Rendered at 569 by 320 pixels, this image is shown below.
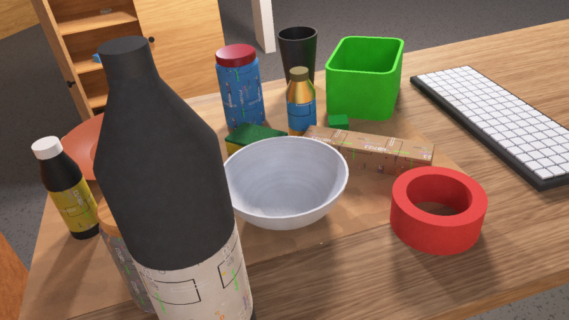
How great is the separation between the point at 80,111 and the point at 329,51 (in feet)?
5.165

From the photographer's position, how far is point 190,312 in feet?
1.117

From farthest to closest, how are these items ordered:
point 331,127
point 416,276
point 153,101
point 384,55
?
point 384,55
point 331,127
point 416,276
point 153,101

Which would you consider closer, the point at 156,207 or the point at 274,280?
the point at 156,207

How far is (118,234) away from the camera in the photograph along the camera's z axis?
385 mm

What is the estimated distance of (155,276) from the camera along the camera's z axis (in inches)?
12.45

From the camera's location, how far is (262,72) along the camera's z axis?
2571 mm

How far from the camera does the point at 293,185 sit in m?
0.607

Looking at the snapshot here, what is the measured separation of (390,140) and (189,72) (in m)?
1.620

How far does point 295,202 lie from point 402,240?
151 millimetres

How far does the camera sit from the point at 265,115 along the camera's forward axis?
30.85 inches

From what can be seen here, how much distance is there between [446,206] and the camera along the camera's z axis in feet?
1.821

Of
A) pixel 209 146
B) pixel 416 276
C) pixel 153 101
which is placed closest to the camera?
pixel 153 101

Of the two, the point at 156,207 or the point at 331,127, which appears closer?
the point at 156,207

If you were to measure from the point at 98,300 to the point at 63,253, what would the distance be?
0.344 feet

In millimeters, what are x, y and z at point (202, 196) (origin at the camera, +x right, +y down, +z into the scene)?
(-56, 25, 286)

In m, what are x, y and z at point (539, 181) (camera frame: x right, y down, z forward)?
(0.341, 0.028, 0.559)

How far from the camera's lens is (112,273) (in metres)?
0.510

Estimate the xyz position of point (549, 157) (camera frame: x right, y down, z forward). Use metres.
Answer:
(0.376, -0.004, 0.593)

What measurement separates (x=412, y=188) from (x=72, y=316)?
1.414ft

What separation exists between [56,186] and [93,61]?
1662 millimetres

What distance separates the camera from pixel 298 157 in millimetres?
616
